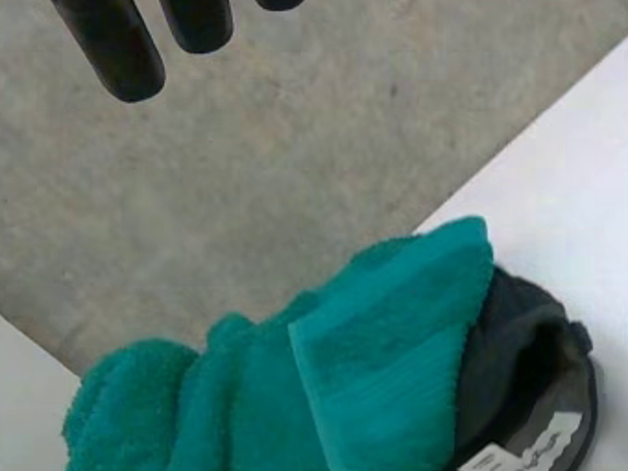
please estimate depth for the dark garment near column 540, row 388 0.294 m
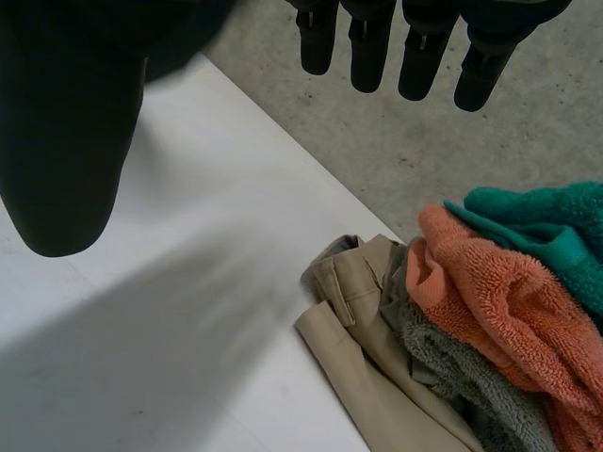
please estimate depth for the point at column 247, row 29 0.666 m
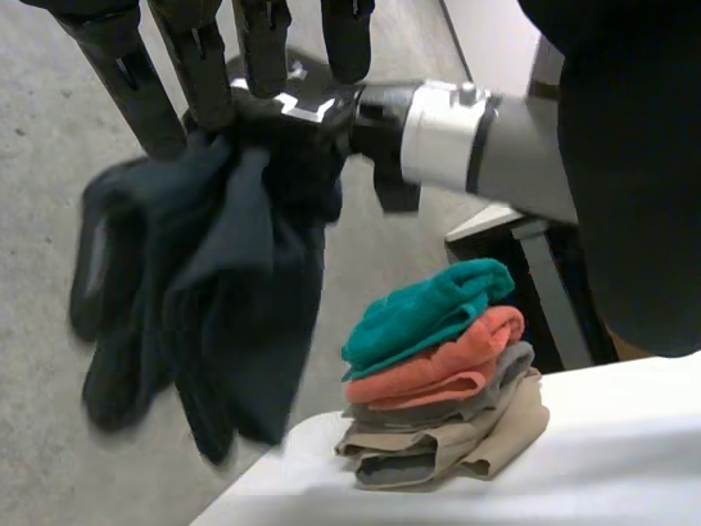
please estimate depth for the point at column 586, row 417 0.567 m
